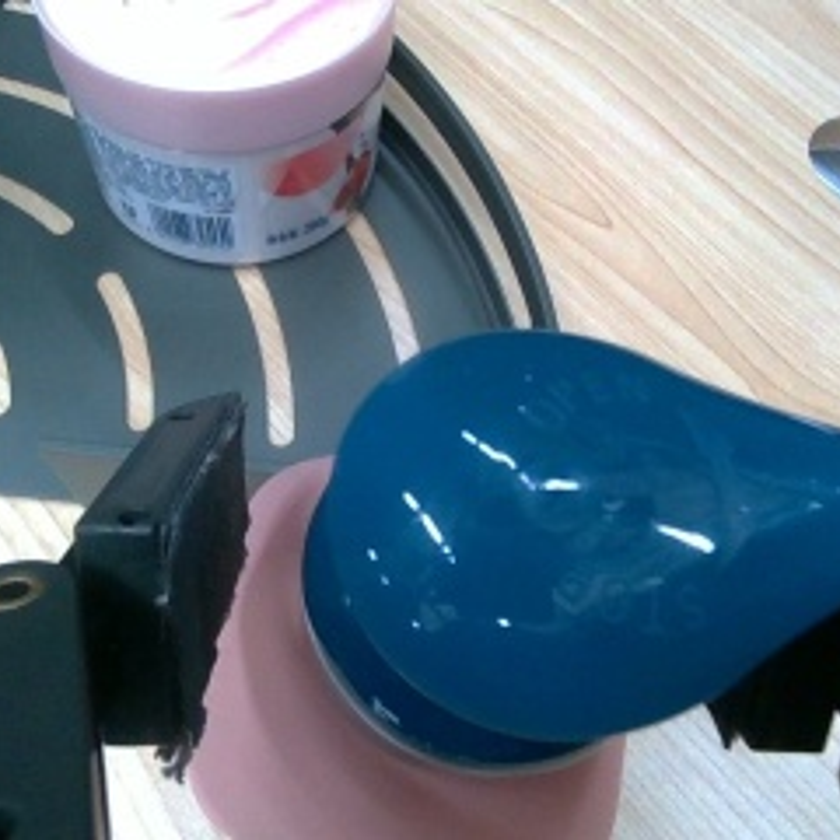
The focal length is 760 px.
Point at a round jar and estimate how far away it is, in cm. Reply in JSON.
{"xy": [222, 89], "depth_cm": 17.7}
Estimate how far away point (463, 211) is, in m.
0.241
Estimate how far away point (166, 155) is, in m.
0.195
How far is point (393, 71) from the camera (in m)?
0.238
